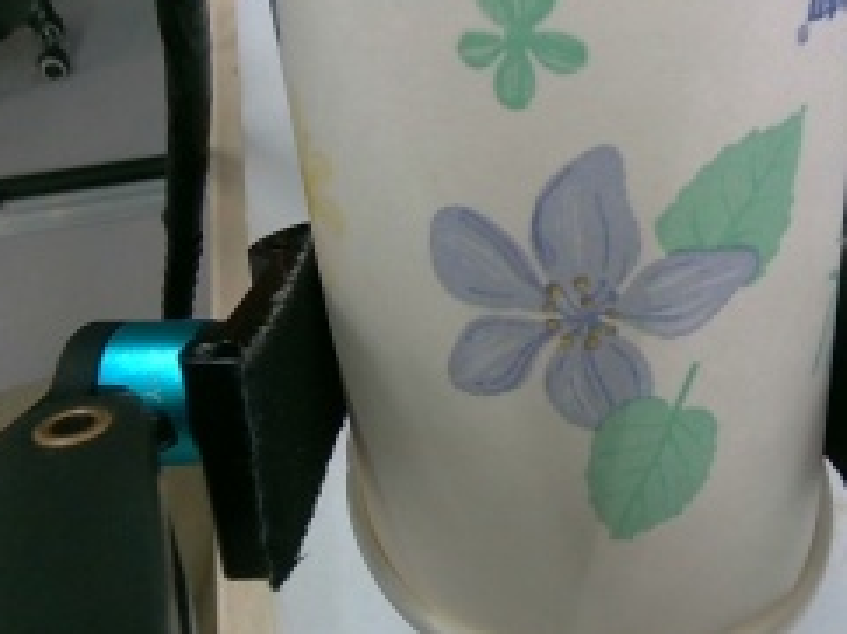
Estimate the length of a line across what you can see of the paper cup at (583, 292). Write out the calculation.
True size ≈ 5.6 cm
Edge pixels: (327, 292), (834, 292)
Apparent size = 834 - 327 = 507 px
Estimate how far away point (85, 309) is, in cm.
115.9
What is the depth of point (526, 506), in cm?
8.2
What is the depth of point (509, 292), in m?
0.073
